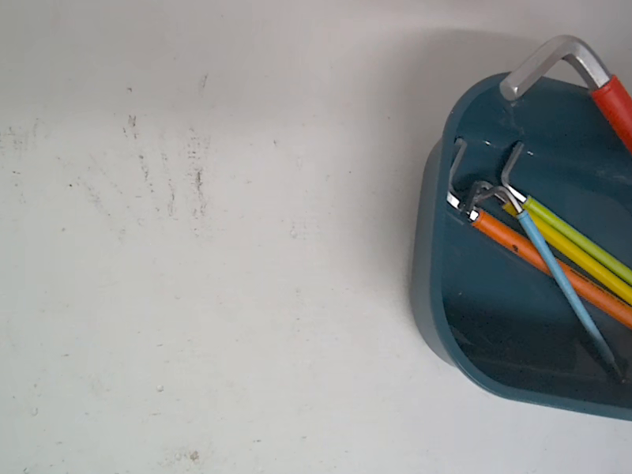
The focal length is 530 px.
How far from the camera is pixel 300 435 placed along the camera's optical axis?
11.91 inches

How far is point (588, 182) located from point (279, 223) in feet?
0.702

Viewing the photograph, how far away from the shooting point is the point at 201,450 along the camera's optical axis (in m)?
0.293

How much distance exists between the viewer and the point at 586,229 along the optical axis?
1.149 feet

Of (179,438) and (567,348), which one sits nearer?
(179,438)

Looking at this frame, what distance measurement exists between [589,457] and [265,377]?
20.7 centimetres

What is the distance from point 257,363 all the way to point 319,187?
10.3cm

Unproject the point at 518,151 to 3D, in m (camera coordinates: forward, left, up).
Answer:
(0.341, -0.134, 0.053)

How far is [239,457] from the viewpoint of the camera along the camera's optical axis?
29.6 cm

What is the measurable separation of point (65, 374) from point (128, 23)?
192 millimetres

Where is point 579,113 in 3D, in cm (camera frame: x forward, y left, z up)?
(30.5, -15.7, 6.9)

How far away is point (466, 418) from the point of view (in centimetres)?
31.9

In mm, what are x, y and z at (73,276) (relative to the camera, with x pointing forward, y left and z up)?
(296, 130, -19)

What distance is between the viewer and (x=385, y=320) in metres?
0.321

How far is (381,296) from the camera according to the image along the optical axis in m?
0.322

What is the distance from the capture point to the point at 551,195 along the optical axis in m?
0.349

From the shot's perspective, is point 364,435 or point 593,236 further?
point 593,236

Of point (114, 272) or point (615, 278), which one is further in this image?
point (615, 278)

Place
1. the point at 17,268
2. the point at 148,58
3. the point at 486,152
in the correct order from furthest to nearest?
the point at 486,152, the point at 148,58, the point at 17,268

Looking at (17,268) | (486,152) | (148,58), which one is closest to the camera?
(17,268)

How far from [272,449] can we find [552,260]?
0.196m

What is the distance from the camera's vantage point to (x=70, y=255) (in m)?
0.298

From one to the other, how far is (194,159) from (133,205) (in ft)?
0.139
